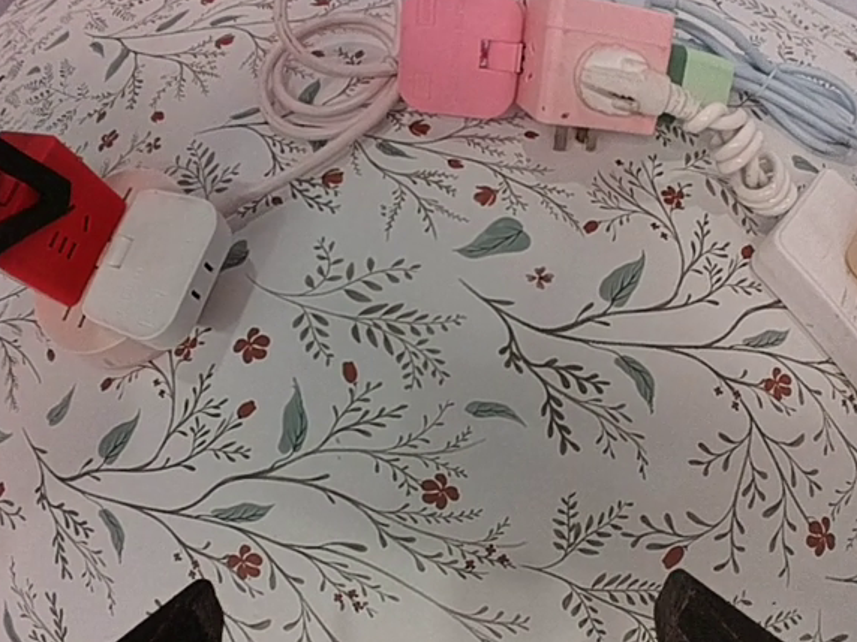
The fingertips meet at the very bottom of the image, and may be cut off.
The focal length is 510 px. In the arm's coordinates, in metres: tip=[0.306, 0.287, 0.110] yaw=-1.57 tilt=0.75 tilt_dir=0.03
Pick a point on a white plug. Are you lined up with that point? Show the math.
White plug: pixel (152, 285)
Going straight down, the gripper lands at: (444, 564)
Error right in the picture ≈ -0.114 m
Error up in the picture ≈ 0.105 m
Picture right, in the arm's axes = (cos(yaw), sin(yaw)) = (cos(-1.57), sin(-1.57)) = (0.001, -1.000)
Picture up, in the arm's axes = (-sin(yaw), cos(yaw)) = (1.000, 0.001)
Move = error right × picture right + error up × picture up = -0.114 × (0.001, -1.000) + 0.105 × (1.000, 0.001) = (0.105, 0.114) m
New position = tip + move = (0.306, 0.287) + (0.105, 0.114) = (0.411, 0.401) m
Length of the move = √(0.105² + 0.114²) = 0.155 m
Lined up (within 0.02 m)? 0.155 ≥ 0.02, so no
